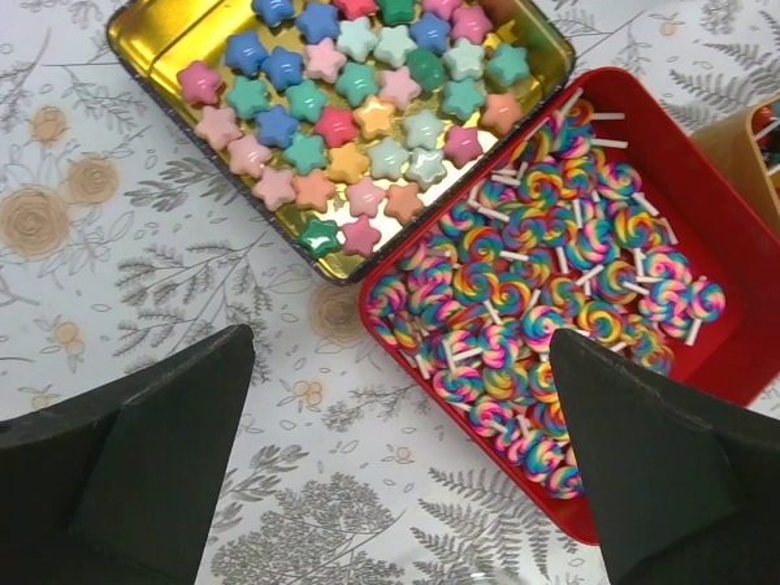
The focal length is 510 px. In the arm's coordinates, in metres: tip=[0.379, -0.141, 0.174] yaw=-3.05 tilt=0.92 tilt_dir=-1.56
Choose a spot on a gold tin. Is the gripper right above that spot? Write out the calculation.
Gold tin: at (183, 18)
Where the gripper would land: (379, 318)
Error right in the picture ~ -0.107 m
Error up in the picture ~ 0.161 m
Picture right, in the arm's axes = (cos(yaw), sin(yaw)) = (cos(-3.05), sin(-3.05)) = (-0.996, -0.091)
Picture up, in the arm's axes = (-sin(yaw), cos(yaw)) = (0.091, -0.996)
Move = error right * picture right + error up * picture up = -0.107 * (-0.996, -0.091) + 0.161 * (0.091, -0.996) = (0.121, -0.151) m
New position = tip + move = (0.379, -0.141) + (0.121, -0.151) = (0.500, -0.292) m
Distance to move = sqrt(0.121**2 + (-0.151)**2) = 0.193 m
Lined up (within 0.02 m)? 0.193 >= 0.02, so no
